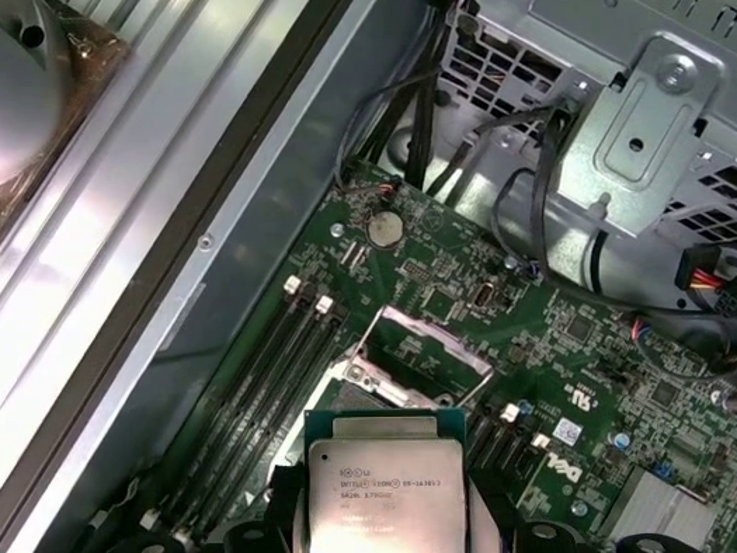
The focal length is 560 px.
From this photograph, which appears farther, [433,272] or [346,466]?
[433,272]

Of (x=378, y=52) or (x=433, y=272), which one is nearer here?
(x=378, y=52)

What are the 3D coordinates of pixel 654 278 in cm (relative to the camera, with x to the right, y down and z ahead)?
(17.0, 0.1, 33.2)

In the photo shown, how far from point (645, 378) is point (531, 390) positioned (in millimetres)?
64

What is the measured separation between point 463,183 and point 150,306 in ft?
0.722

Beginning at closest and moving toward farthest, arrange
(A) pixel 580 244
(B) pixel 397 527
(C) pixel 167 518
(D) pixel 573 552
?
(D) pixel 573 552, (B) pixel 397 527, (C) pixel 167 518, (A) pixel 580 244

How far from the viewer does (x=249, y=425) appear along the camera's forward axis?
30.8 centimetres

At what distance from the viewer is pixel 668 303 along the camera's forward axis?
33.0 centimetres

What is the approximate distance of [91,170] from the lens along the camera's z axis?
1.125 ft

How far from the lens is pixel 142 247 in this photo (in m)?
0.340

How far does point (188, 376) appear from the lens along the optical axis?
0.275 metres

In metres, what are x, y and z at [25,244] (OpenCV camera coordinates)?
(-0.215, -0.020, 0.339)

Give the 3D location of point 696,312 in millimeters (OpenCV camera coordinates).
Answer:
(175, 19, 297)

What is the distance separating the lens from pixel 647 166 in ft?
0.787

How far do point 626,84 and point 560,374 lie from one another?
15.6 cm

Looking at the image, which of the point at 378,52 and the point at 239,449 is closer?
the point at 378,52

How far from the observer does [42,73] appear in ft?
1.038

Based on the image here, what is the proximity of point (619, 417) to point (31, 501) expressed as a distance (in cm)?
28.4

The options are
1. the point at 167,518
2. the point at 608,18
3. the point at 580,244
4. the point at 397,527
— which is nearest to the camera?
the point at 397,527

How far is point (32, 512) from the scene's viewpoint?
0.163 m

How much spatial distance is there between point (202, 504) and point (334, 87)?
0.767 feet

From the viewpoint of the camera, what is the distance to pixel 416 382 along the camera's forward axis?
314 millimetres

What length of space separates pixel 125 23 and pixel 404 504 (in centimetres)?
34.5
